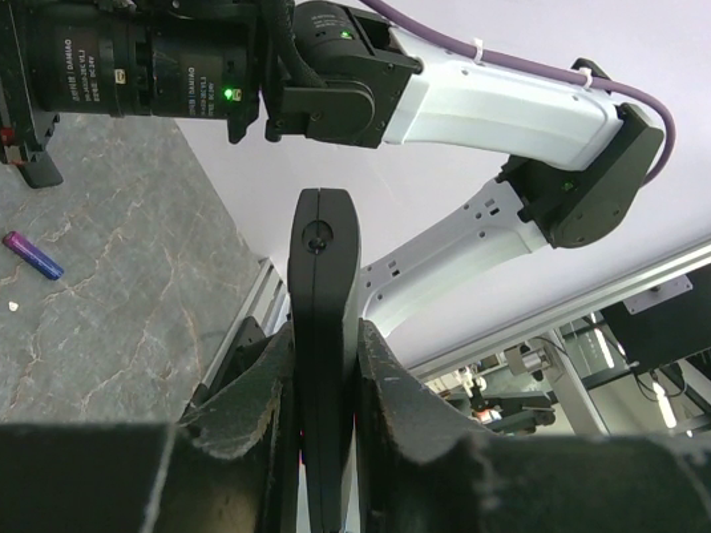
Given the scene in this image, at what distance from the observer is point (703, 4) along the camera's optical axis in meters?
0.71

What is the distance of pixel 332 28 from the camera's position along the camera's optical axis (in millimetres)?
284

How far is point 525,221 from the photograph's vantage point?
43.6 centimetres

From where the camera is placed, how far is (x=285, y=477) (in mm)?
83

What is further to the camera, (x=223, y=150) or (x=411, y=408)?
(x=223, y=150)

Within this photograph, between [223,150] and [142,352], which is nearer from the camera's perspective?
[142,352]

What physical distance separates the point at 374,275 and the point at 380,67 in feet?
0.81

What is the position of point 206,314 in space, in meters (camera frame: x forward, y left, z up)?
(0.557, 0.161, -0.052)

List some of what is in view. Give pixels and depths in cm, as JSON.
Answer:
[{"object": "remote control", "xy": [324, 278], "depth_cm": 9.6}]

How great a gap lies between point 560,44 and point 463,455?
82.1 cm

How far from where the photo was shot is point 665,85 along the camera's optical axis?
75.5 centimetres

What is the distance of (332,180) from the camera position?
0.80 m

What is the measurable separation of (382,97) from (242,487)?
0.27 m

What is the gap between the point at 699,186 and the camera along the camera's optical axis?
0.81 metres

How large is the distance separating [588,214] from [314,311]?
38.2 centimetres

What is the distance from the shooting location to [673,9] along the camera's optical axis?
0.72m

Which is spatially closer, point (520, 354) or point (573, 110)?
point (573, 110)

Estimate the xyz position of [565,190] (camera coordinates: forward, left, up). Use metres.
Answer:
(0.414, -0.165, 0.060)
